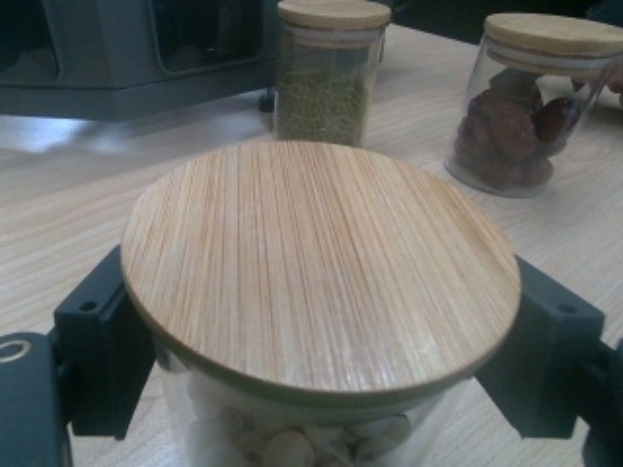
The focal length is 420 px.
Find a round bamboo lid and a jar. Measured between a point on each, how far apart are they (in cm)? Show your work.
Round bamboo lid: at (322, 273), depth ≈ 5.7 cm
Jar: at (548, 53), depth ≈ 20.2 cm
Offset across the image ≈ 15.7 cm
Depth offset = 20.2 − 5.7 = 14.5 cm
Distance = √(offset across the image² + depth offset²) = √(15.7² + 14.5²) = 21.4 cm
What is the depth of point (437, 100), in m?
0.375
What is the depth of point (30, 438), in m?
0.049
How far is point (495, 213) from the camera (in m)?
0.233
